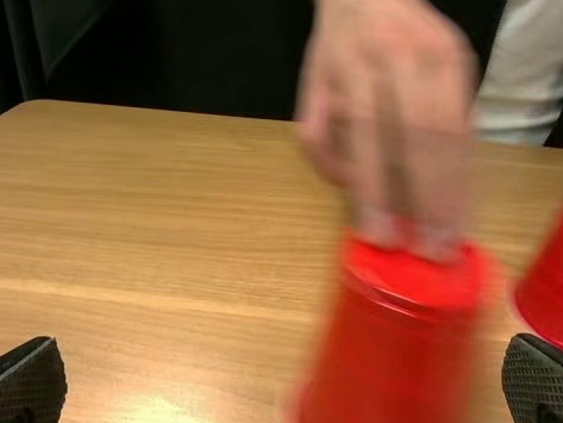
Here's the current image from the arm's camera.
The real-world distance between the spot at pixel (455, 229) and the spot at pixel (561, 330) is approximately 17.7 cm.
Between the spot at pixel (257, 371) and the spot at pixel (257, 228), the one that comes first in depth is the spot at pixel (257, 371).
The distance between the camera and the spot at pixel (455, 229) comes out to 18.7 cm.
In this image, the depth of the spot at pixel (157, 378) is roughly 26.7 cm.
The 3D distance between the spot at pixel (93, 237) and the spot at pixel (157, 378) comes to 15.4 cm.
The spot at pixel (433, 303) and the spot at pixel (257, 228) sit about 24.8 cm from each other.
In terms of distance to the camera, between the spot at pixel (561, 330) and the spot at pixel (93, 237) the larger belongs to the spot at pixel (93, 237).
